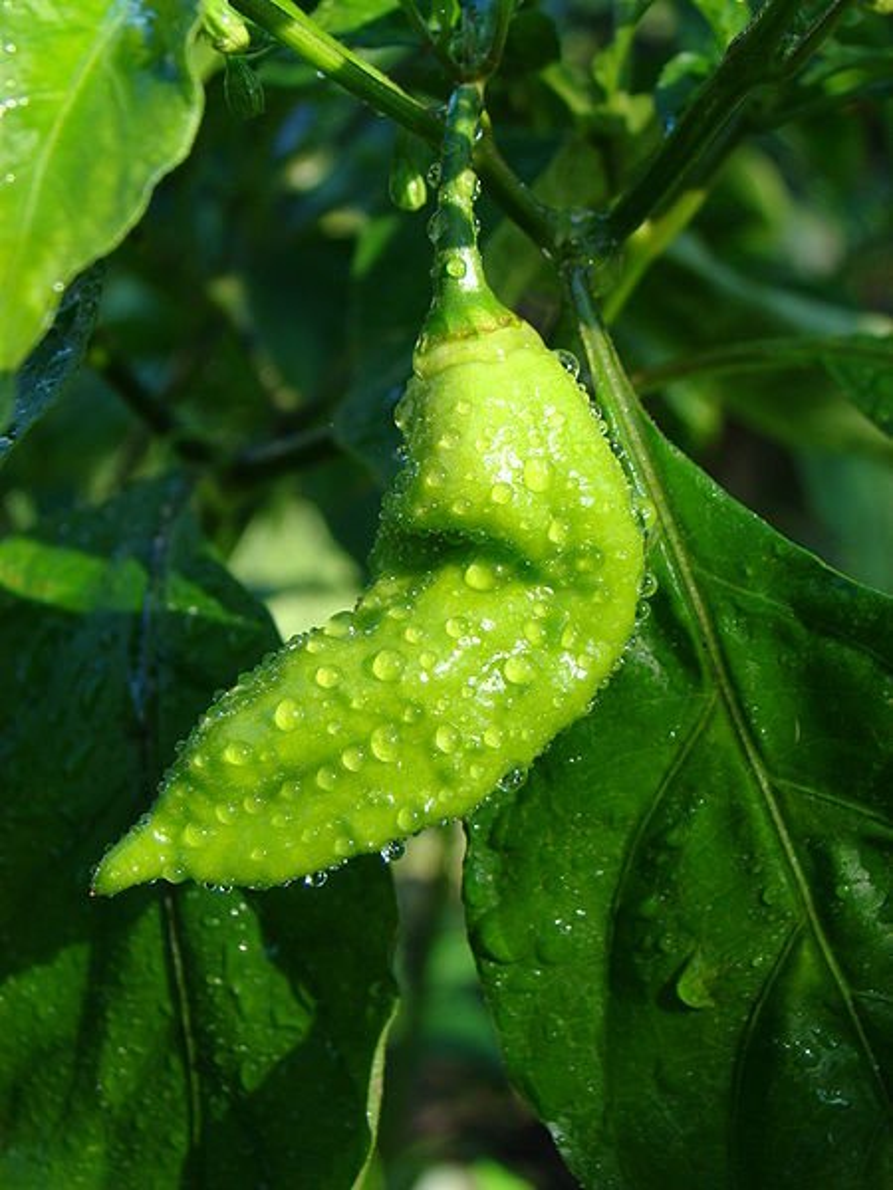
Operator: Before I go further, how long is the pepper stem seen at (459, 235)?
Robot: A ruler laid along the pepper stem seen at (459, 235) would read about 2.1 centimeters.
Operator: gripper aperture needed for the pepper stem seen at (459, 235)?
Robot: From the image, the width of the pepper stem seen at (459, 235) is estimated at 0.4 centimeters.
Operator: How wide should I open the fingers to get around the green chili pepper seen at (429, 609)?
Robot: The green chili pepper seen at (429, 609) is approximately 2.0 centimeters in width.
